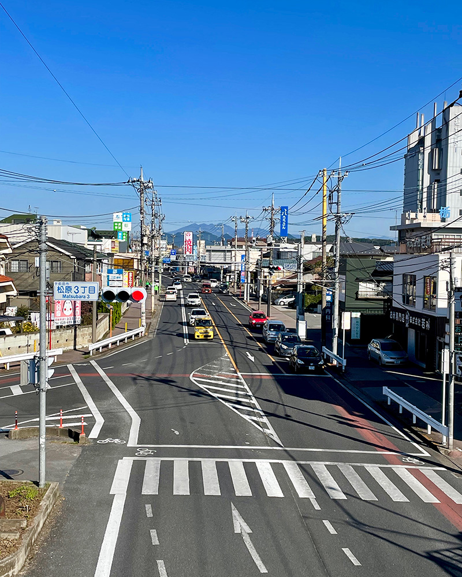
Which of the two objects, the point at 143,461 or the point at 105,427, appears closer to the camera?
the point at 143,461

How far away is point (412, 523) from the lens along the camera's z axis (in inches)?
499

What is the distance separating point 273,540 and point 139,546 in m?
2.66

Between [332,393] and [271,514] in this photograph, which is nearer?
[271,514]

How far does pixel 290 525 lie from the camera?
40.4 ft

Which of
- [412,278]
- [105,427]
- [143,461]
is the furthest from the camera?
[412,278]

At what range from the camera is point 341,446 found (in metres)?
19.0

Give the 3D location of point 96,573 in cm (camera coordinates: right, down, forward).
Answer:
(-238, 503, 1011)

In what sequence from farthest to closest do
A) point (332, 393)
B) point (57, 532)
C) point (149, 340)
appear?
1. point (149, 340)
2. point (332, 393)
3. point (57, 532)

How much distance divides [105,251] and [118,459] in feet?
211

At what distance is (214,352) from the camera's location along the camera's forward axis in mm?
40812

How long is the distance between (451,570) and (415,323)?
2717 centimetres

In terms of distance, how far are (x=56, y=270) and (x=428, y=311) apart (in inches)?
1501

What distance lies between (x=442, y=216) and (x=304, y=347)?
43.0 meters

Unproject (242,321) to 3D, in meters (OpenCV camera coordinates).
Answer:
(1.30, 3.58, 62.91)

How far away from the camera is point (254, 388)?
28.5 meters

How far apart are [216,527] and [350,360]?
88.9 ft

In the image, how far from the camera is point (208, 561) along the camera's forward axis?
1056 centimetres

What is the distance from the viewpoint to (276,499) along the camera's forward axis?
1388 centimetres

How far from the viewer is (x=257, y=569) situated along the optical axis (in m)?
10.3

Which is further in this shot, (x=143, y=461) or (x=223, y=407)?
(x=223, y=407)

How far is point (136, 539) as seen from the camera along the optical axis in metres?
11.5

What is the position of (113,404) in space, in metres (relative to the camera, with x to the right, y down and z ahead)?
(-5.02, 4.95, 24.48)
